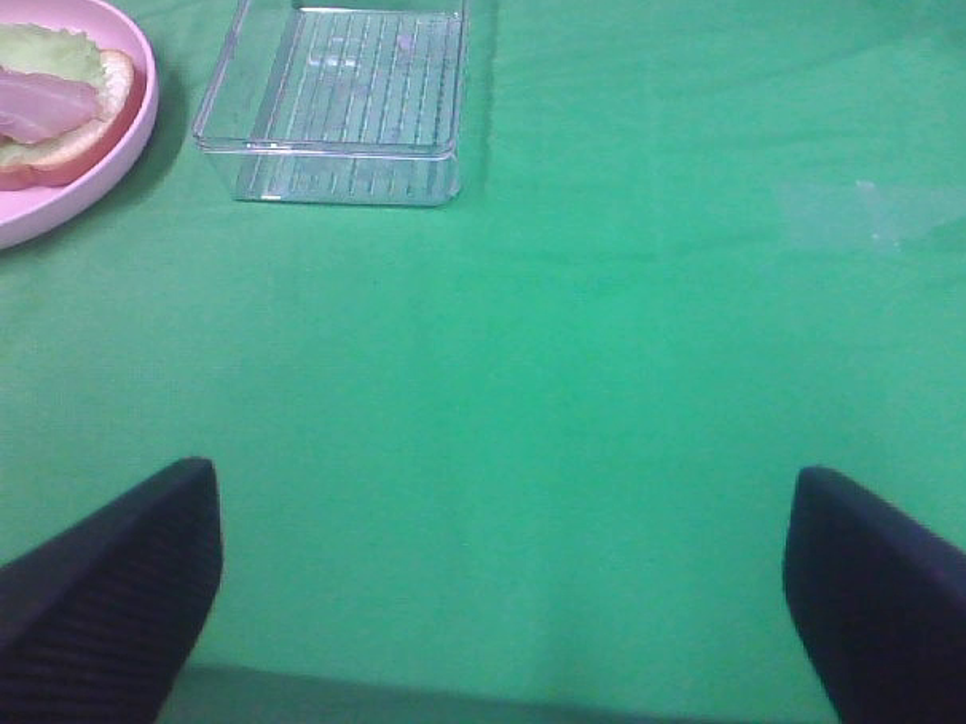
left or right of the gripper, the bread? -> left
Ignoring left-right and up-down, how far ahead of the fingers along the approach axis is the bread? Use inches. Just the number. -> 12.7
